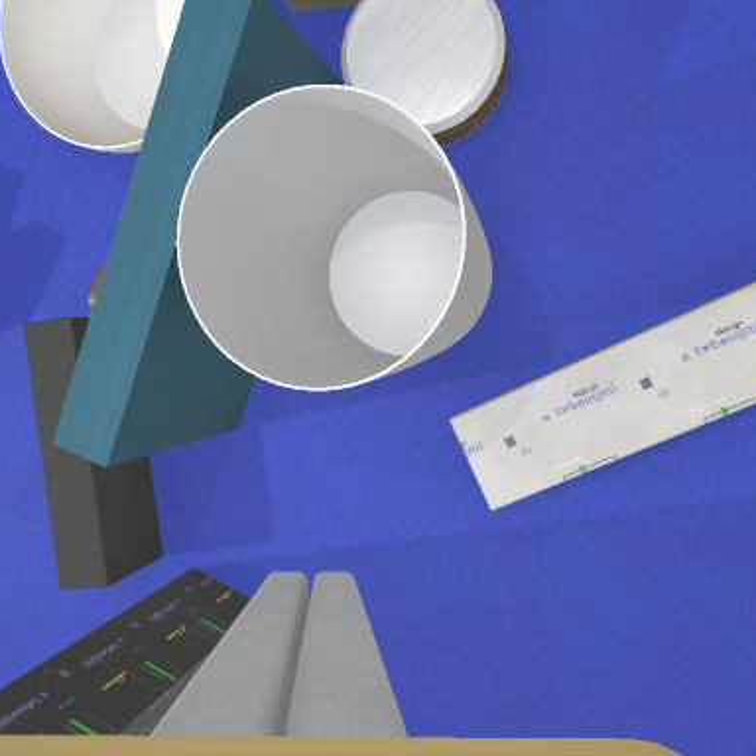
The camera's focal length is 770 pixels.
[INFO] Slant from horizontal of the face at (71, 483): 0 deg
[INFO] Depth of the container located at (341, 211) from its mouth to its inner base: 6 inches
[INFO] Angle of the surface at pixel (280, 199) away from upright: 2 deg
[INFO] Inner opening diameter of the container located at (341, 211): 4 inches
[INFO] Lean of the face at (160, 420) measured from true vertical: 0 deg
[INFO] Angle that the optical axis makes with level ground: 76 deg
